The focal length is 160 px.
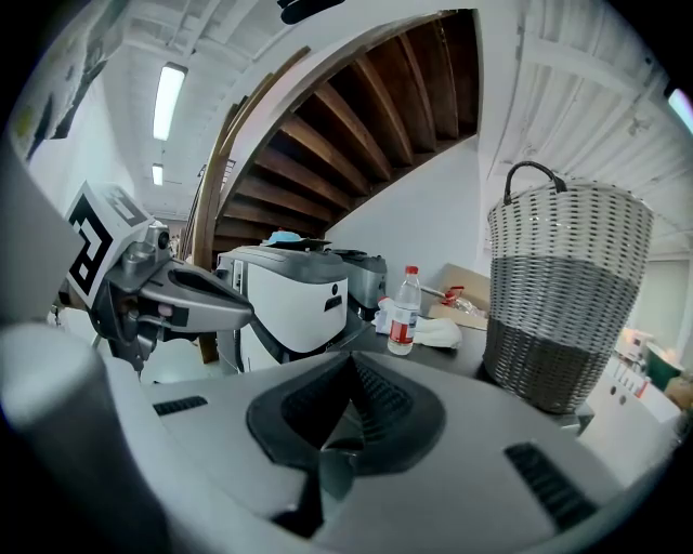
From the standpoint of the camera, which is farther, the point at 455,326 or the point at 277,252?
the point at 277,252

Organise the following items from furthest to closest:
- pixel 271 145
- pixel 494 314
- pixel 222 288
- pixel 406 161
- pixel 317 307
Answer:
pixel 406 161, pixel 271 145, pixel 317 307, pixel 494 314, pixel 222 288

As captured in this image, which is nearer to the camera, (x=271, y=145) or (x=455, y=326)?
(x=455, y=326)

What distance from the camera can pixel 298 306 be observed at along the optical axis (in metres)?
0.591

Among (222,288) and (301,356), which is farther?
(301,356)

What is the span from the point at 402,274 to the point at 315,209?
1.175 metres

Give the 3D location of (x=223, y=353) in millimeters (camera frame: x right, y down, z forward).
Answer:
(-712, 452, 720)

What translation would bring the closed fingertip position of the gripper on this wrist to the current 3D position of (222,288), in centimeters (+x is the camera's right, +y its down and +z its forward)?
(-12.7, -3.6, 3.8)

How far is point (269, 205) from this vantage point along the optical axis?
4.635 feet

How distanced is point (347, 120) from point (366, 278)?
1.130 m

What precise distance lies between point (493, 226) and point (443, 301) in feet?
2.302

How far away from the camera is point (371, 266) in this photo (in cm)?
128.8

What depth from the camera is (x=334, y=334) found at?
0.794 metres

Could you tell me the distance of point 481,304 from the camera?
1190mm

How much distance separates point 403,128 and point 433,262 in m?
1.276

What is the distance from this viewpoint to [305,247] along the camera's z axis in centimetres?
71.3

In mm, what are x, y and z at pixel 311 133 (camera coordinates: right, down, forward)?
(-267, -932, 881)

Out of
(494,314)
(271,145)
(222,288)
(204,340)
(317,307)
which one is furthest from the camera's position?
(204,340)

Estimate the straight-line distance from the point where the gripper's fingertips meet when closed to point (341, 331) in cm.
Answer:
84.5

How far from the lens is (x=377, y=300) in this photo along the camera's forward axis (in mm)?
1349

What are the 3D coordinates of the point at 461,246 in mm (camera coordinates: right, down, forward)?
(1082, -259, 1410)

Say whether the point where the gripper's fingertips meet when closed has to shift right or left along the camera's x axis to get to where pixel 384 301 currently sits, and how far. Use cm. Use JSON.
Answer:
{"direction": "right", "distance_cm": 14.5}

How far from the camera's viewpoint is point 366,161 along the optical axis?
129.4 cm

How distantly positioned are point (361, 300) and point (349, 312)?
13.4 cm

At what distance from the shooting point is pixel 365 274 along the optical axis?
4.121 feet

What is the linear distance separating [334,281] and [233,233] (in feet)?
4.346

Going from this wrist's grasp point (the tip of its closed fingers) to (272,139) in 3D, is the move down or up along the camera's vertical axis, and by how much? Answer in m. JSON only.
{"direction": "up", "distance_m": 0.913}
